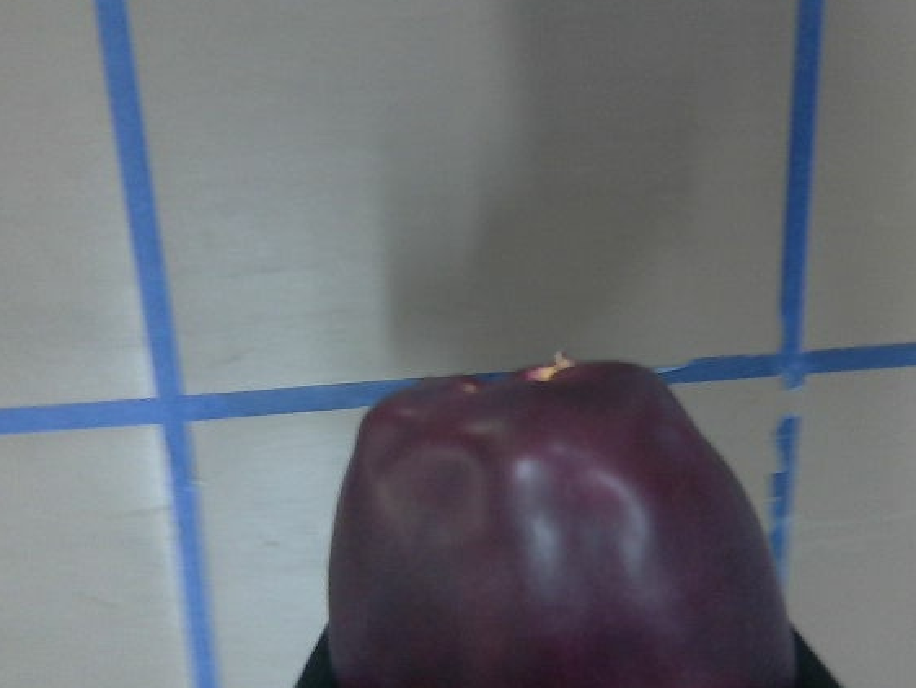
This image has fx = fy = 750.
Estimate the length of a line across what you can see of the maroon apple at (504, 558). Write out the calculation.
Physical span ≈ 8.2 cm
Endpoints: (331, 558), (770, 558)
Apparent span = 770 - 331 = 439 px
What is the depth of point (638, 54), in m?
0.271
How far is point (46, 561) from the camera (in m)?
0.295
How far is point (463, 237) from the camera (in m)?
0.281
